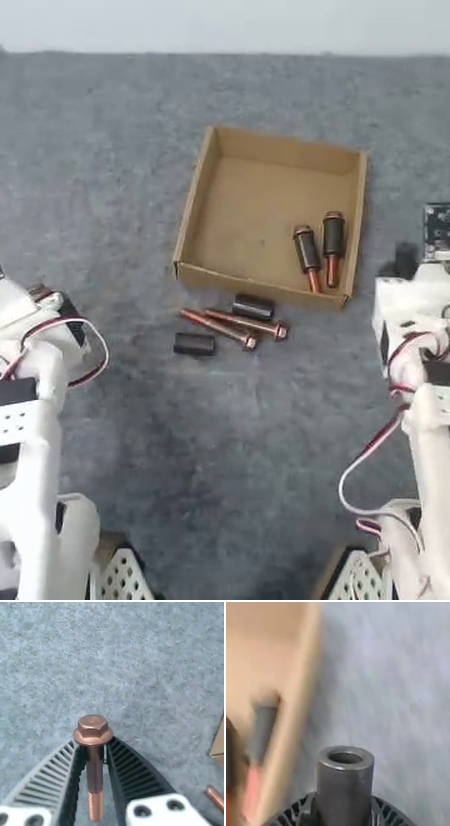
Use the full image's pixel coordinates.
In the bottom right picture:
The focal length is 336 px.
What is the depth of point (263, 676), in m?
0.233
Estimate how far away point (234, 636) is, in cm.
24.7
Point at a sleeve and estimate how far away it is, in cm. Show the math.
Location: (344, 803)
Edge pixels: (316, 801), (371, 804)
Apparent size = sqrt((371 - 316)^2 + (804 - 801)^2) = 55 px
True size ≈ 1.8 cm
Depth = focal length * true size / apparent size = 336 * 1.8 / 55 = 11.0 cm
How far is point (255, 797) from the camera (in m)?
0.184
